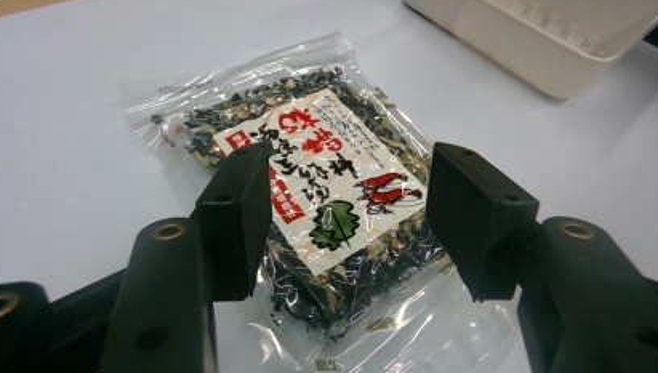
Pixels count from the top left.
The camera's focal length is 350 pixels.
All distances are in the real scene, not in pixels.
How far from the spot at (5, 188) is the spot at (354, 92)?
0.239 meters
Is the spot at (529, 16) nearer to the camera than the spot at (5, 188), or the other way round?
the spot at (5, 188)
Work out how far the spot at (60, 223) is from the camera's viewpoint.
0.198 meters
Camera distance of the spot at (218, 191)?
0.084 meters
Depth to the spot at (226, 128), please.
0.238 meters
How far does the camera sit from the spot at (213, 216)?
0.079 meters
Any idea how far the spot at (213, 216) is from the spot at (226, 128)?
0.172 meters
